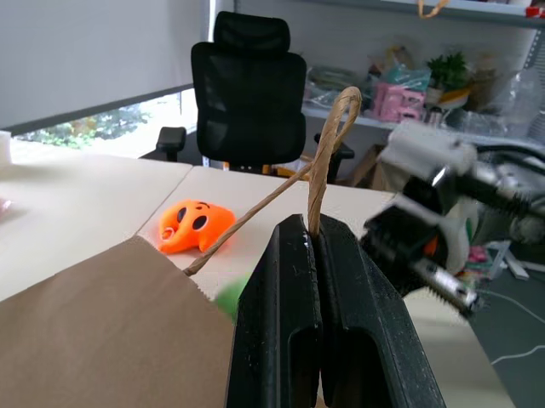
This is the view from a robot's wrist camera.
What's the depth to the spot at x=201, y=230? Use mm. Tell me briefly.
402 millimetres.
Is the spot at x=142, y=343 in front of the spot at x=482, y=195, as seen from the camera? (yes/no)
yes
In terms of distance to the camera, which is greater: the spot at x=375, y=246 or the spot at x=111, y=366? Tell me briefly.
It's the spot at x=375, y=246.
